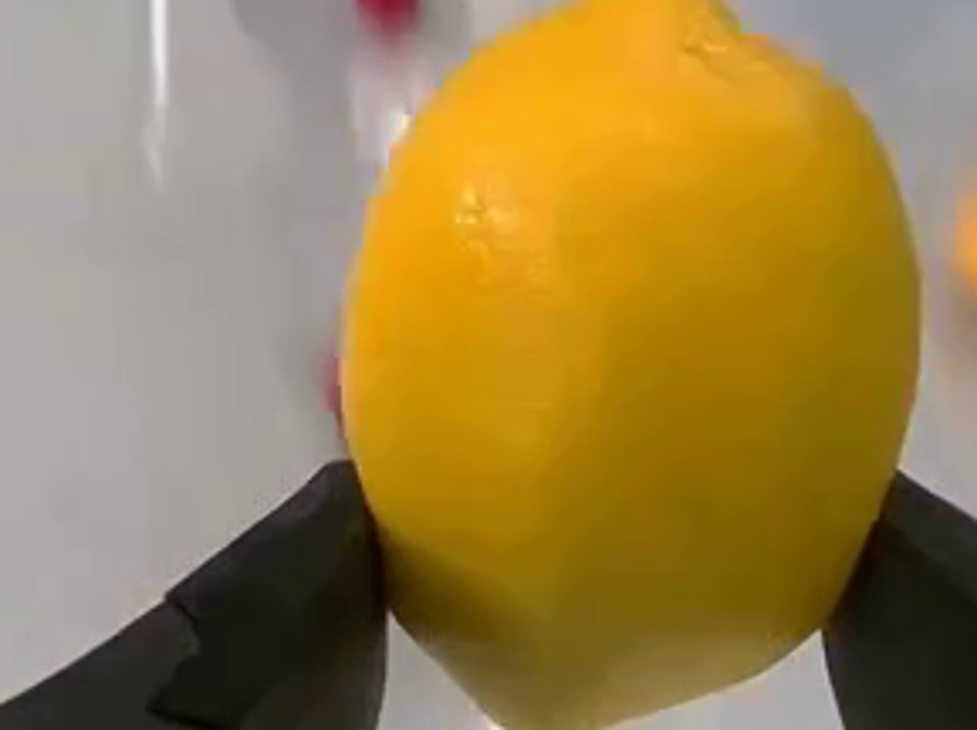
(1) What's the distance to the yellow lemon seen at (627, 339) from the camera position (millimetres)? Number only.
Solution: 78
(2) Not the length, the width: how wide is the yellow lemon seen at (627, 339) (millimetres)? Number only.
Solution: 48
